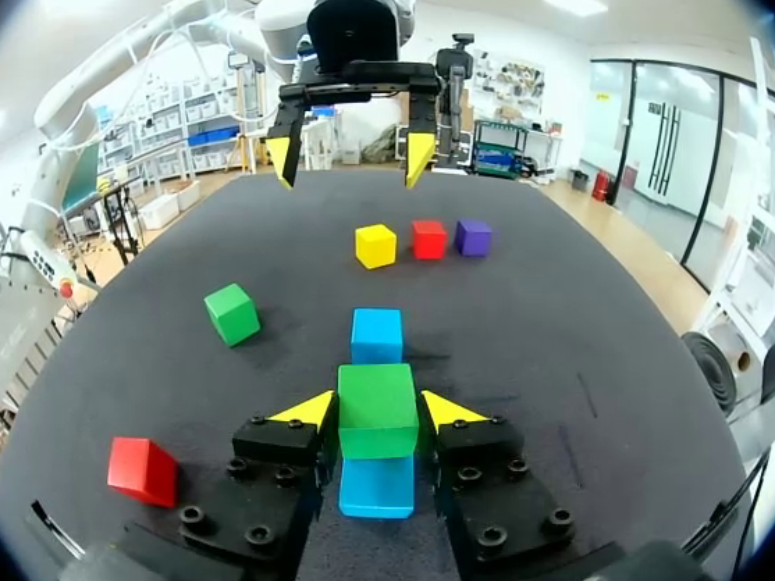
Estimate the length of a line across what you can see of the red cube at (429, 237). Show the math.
Real span ≈ 3.9 cm
Edges: (429, 221), (429, 259)
Span in the image = 259 − 221 = 38 px
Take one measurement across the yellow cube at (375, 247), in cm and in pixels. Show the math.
Real span ≈ 4.2 cm
Edges: (375, 225), (375, 267)
Span in the image = 267 − 225 = 42 px
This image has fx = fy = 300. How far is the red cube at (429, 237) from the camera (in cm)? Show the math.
Depth = focal length × real span / span in the image = 300 × 3.9 / 38 = 30.8 cm
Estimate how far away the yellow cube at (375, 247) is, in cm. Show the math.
Depth = focal length × real span / span in the image = 300 × 4.2 / 42 = 30.0 cm
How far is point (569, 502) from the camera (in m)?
0.104
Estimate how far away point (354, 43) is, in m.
0.168
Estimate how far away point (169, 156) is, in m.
3.496
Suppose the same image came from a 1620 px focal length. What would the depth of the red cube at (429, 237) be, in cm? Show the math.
Depth = focal length × real span / span in the image = 1620 × 3.9 / 38 = 166.3 cm
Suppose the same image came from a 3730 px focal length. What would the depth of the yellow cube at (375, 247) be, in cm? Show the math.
Depth = focal length × real span / span in the image = 3730 × 4.2 / 42 = 373.0 cm
